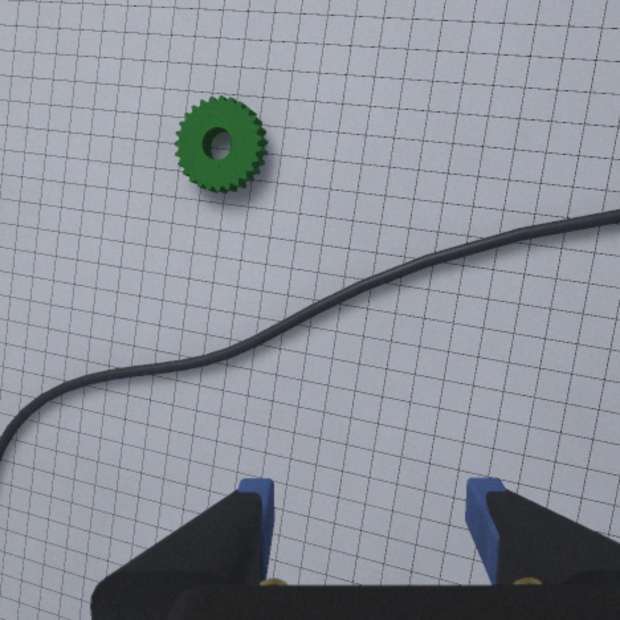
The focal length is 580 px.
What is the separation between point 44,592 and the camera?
12.15 inches

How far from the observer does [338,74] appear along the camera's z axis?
252 mm

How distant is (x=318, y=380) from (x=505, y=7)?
174 mm

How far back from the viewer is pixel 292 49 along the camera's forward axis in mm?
256

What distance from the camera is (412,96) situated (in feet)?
0.800

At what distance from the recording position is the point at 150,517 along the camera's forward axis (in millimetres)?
289

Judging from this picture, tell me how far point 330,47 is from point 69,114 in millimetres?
133

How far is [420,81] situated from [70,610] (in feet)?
1.014

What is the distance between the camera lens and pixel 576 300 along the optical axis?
0.761 feet

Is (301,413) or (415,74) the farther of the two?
(301,413)

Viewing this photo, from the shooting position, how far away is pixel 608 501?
0.766ft

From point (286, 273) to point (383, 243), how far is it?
46mm

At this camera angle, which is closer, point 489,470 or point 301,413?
point 489,470

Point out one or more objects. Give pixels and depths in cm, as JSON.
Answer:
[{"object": "gear", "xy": [203, 135], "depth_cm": 26.0}]

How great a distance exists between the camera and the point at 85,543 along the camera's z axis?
0.300 metres

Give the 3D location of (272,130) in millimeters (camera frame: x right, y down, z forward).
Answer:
(-17, -81, 261)

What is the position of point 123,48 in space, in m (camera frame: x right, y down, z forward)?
(-0.089, -0.125, 0.278)
